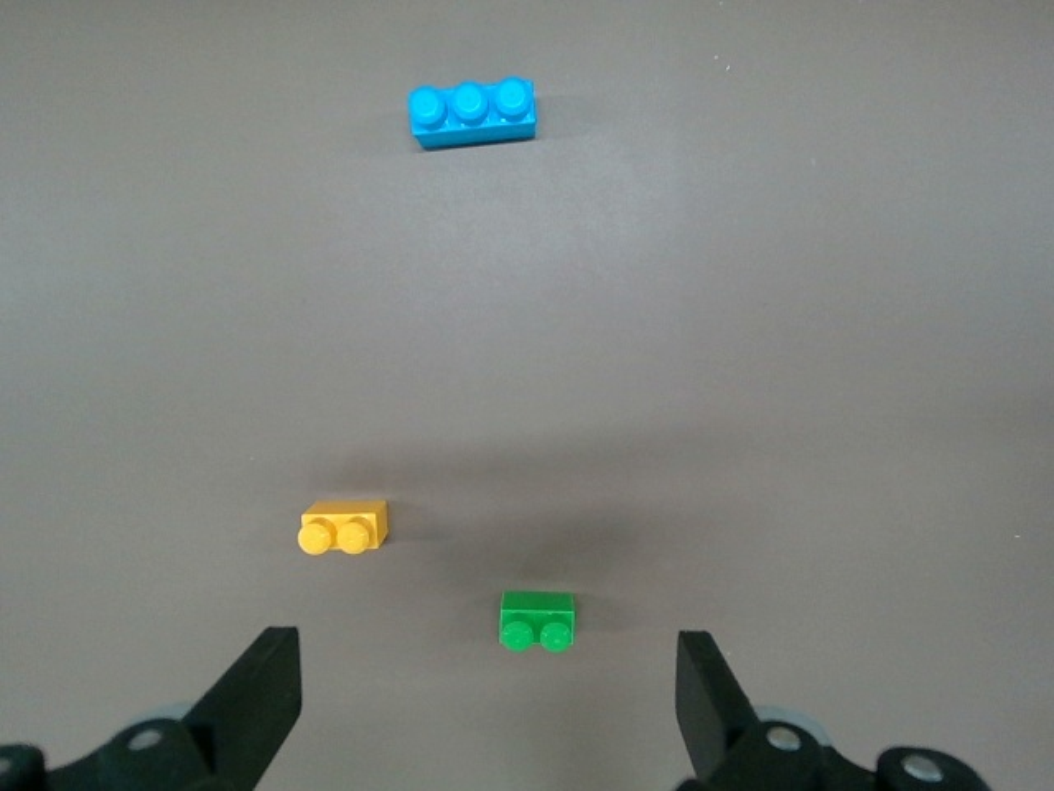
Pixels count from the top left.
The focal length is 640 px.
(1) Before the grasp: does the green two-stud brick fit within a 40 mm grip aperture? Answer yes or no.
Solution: no
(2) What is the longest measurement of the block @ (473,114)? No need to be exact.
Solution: 91 mm
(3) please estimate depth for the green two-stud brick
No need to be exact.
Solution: 533 mm
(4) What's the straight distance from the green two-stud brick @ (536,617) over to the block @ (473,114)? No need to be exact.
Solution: 400 mm
